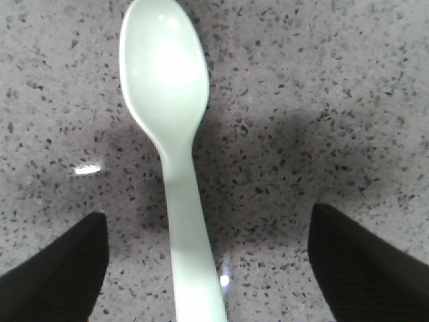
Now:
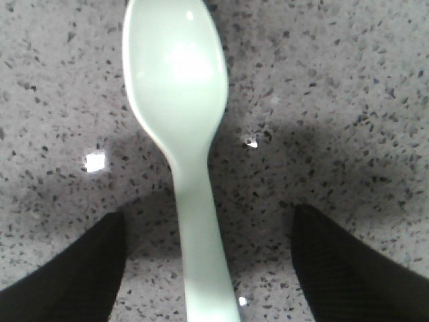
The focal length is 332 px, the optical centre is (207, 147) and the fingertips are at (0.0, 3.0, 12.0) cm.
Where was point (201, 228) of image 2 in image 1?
[187, 210]
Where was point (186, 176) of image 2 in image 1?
[174, 165]
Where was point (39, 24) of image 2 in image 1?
[47, 32]
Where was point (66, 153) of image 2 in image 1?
[67, 145]
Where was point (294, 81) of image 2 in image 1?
[266, 83]
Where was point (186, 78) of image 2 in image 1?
[173, 78]
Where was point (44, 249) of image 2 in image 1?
[45, 232]
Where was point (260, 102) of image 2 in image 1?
[237, 100]
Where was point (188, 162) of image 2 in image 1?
[175, 151]
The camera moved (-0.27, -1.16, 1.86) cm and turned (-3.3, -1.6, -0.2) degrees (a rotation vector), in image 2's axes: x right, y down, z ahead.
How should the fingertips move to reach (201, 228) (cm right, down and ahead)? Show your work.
In image 1: (187, 210)
Lens distortion: small
Without the rotation = (187, 210) rotated by (3.3, 1.6, 0.2) degrees = (196, 190)
Disparity in y = 190 - 228 = -38 px
Pixels from centre = 190 - 147 = 43 px
Depth = (focal length * move down - pixels from centre * move ahead) / disparity = (332 * (-1.16) - 43 * 1.86) / (-38) = (-385.12 - 79.98) / (-38) = -465.1 / (-38) = 12.2 cm
Right of the camera = (x - centre x) * depth / focal length = (201 - 207) * 12.2 / 332 = -0.2 cm
Down from the camera = (y - centre y) * depth / focal length = (228 - 147) * 12.2 / 332 = 3.0 cm
Offset = (right, down, depth) - fingertips = (-0.2, 3.0, 12.2) - (0.0, 3.0, 12.0) = (-0.2, 0.0, 0.2) cm
Between the fingers? yes
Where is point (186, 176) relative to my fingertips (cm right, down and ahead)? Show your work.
In image 1: (174, 165)
Lens distortion: small
Without the rotation = (174, 165) rotated by (3.3, 1.6, 0.2) degrees = (183, 146)
Disparity in y = 146 - 176 = -30 px
Pixels from centre = 146 - 147 = -1 px
Depth = (focal length * move down - pixels from centre * move ahead) / disparity = (332 * (-1.16) - (-1) * 1.86) / (-30) = (-385.12 - (-1.86)) / (-30) = -383.26 / (-30) = 12.8 cm
Right of the camera = (x - centre x) * depth / focal length = (186 - 207) * 12.8 / 332 = -0.8 cm
Down from the camera = (y - centre y) * depth / focal length = (176 - 147) * 12.8 / 332 = 1.1 cm
Offset = (right, down, depth) - fingertips = (-0.8, 1.1, 12.8) - (0.0, 3.0, 12.0) = (-0.8, -1.9, 0.8) cm
Between the fingers? maybe
